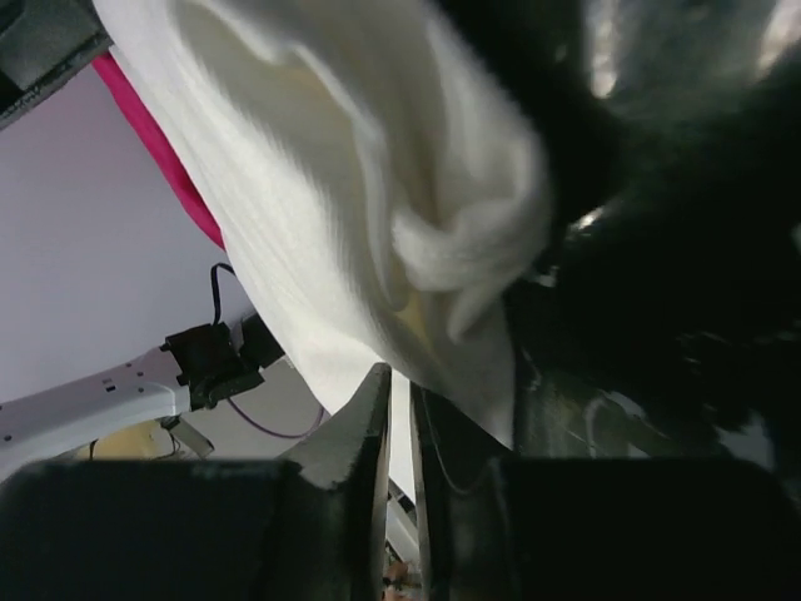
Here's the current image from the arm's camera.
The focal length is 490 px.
[request] L/R offset to the white fabric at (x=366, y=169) from the tips, in inches?
[reply] Left: 0.2 inches.
